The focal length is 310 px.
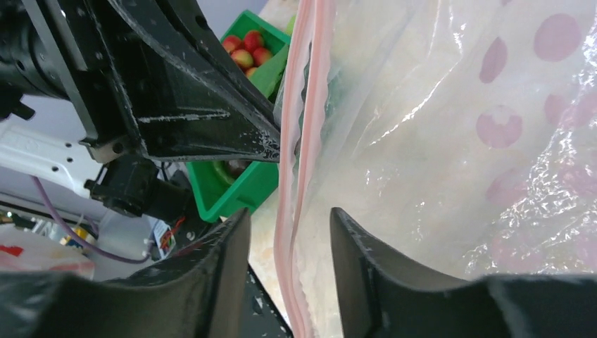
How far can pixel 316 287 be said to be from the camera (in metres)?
0.31

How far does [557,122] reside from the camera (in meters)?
0.24

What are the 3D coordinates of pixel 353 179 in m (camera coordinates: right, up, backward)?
(0.061, -0.010, -0.337)

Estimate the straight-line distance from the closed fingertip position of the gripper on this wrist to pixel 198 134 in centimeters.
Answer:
6.6

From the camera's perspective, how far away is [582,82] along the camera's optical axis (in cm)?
23.8

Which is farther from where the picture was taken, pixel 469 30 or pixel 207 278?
pixel 469 30

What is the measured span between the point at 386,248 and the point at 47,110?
2.531 ft

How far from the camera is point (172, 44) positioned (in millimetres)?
135

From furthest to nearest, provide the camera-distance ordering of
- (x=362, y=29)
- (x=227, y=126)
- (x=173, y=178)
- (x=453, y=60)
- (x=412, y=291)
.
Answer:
(x=173, y=178), (x=362, y=29), (x=453, y=60), (x=227, y=126), (x=412, y=291)

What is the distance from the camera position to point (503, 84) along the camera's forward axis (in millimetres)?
276

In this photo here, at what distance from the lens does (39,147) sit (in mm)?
385

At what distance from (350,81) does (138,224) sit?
19.93 inches

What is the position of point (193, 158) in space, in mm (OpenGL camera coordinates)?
(-57, 7, -165)

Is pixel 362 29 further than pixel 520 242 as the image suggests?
Yes

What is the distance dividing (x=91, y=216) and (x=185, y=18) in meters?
0.78

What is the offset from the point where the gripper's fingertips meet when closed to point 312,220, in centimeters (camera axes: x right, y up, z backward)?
(1.9, -3.6, -20.1)

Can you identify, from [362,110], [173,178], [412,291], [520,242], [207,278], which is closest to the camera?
[412,291]

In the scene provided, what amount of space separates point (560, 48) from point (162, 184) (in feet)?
1.69

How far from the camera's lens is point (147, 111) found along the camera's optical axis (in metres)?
0.16

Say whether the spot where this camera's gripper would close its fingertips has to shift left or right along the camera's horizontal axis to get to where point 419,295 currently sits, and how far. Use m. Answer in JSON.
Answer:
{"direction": "right", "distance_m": 0.022}

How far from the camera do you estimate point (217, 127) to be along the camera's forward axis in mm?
156

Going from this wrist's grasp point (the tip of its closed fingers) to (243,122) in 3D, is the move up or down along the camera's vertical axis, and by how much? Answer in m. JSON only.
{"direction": "up", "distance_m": 0.044}

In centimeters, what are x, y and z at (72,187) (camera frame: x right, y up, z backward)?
(-30.4, -2.2, -40.5)

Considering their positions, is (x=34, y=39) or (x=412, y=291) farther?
(x=34, y=39)

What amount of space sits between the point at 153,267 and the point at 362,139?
30.4 centimetres

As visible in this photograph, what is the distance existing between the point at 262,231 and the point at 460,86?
279 mm

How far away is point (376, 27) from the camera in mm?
419
